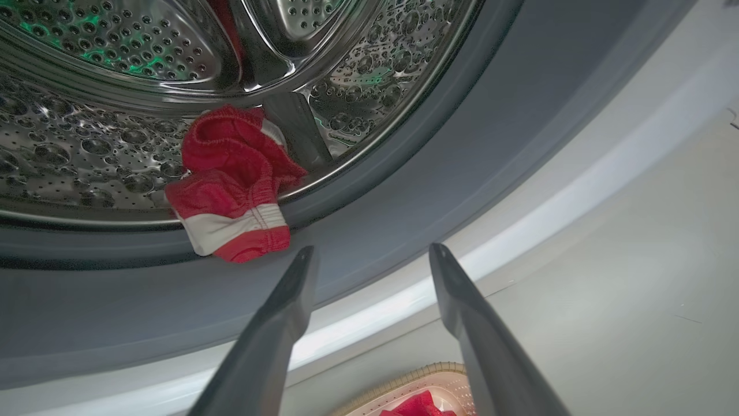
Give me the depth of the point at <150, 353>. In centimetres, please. 13
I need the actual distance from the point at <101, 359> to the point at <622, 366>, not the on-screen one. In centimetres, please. 57
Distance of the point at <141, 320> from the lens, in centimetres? 13
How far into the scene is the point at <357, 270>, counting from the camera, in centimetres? 15
